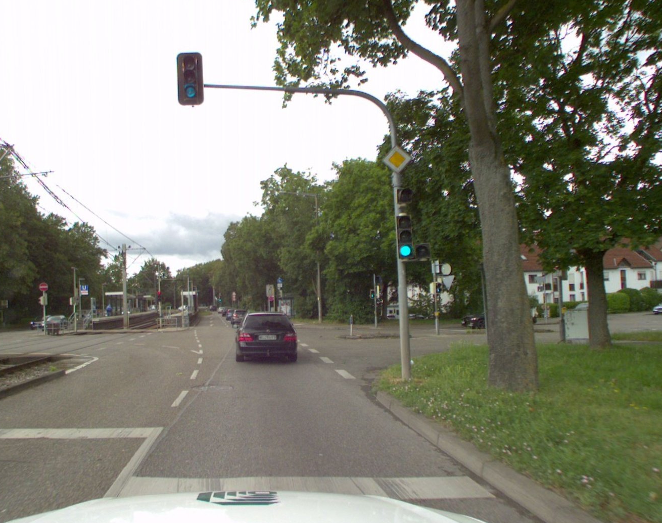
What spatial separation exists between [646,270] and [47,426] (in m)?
81.8

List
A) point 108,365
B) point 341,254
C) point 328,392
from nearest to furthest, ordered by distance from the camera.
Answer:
point 328,392
point 108,365
point 341,254

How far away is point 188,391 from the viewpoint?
28.7 ft

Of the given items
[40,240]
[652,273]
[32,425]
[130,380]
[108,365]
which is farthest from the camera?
[652,273]

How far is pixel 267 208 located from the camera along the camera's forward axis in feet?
204

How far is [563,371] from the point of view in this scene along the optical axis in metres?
8.95

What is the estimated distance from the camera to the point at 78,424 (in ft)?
19.5

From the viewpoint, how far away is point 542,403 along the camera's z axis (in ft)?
21.3

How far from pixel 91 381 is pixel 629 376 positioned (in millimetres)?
9836

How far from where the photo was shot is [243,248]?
188 ft

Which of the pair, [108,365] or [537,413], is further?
[108,365]

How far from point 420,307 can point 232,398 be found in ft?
185

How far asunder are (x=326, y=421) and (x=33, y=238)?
65743 mm

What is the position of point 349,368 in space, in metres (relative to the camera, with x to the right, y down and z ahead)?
(0.38, 2.75, 12.95)

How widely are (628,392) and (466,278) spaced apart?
3358cm

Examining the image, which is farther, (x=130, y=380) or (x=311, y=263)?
(x=311, y=263)

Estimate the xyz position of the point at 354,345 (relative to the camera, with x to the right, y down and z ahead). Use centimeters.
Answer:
(76, 334, 2002)

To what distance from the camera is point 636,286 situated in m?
74.1

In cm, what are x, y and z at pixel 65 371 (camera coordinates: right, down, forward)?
(-649, 262, 1077)

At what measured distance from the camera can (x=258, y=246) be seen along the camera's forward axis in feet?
208

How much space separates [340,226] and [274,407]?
3169 centimetres

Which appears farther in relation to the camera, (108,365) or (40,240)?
(40,240)

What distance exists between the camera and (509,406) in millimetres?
6298
